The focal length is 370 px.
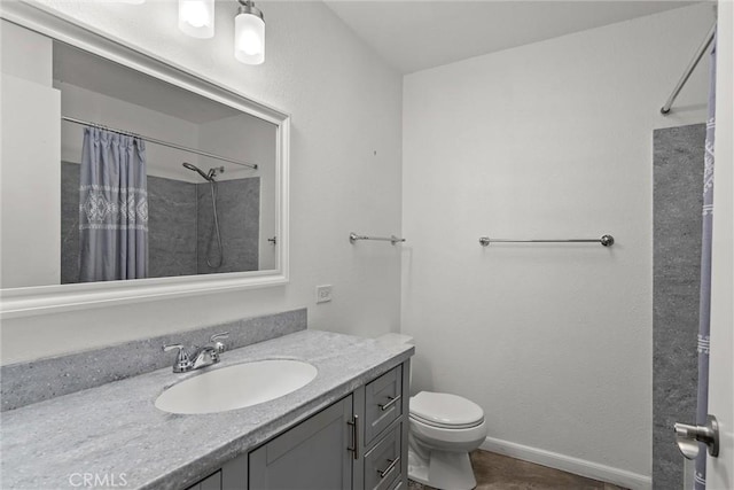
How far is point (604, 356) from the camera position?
6.75ft

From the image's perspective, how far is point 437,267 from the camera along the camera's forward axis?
254 cm

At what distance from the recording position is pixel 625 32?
2016 millimetres

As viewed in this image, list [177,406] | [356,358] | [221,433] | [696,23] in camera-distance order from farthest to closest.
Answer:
[696,23] → [356,358] → [177,406] → [221,433]

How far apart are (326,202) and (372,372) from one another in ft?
3.26

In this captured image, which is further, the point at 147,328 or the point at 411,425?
the point at 411,425

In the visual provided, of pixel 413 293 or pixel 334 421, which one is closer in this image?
pixel 334 421

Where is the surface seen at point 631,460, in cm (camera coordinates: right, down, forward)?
(141, 115, 198)

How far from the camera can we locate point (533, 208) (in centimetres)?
225

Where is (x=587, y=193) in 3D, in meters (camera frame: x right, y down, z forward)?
(1.25, -0.29, 2.11)

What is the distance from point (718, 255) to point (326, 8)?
1979 mm

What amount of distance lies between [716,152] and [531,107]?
1.78 metres

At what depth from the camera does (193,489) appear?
26.9 inches

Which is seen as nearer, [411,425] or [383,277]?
[411,425]

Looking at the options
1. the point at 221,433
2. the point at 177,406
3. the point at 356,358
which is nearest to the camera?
the point at 221,433

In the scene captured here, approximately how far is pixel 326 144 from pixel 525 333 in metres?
1.61

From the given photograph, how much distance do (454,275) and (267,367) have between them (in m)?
1.52

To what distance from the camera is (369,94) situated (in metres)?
2.31

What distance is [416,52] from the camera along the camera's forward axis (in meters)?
2.37

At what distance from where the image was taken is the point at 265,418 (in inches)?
33.2

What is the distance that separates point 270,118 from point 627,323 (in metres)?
2.09

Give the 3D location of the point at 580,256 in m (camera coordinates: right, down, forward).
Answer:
(1.22, 0.07, 2.12)

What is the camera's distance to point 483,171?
7.86ft
